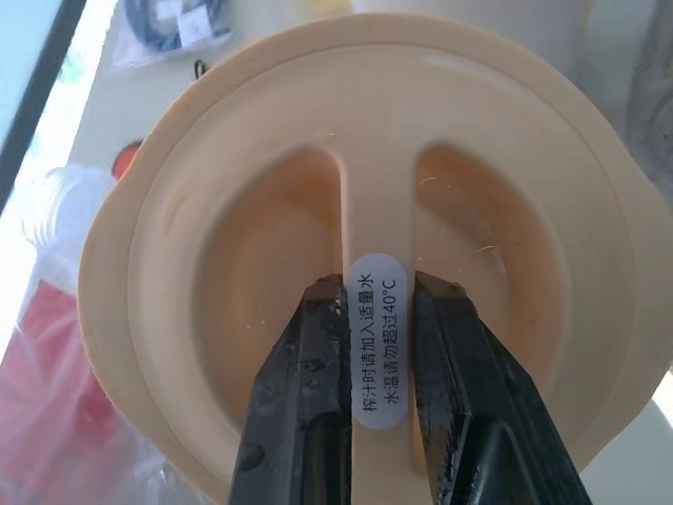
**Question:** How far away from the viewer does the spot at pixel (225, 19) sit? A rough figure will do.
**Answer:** 41 cm

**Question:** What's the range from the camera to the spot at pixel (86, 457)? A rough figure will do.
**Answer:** 28 cm

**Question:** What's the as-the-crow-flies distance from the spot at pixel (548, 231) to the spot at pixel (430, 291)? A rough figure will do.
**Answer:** 3 cm

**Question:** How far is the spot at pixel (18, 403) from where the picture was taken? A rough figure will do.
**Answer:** 31 cm

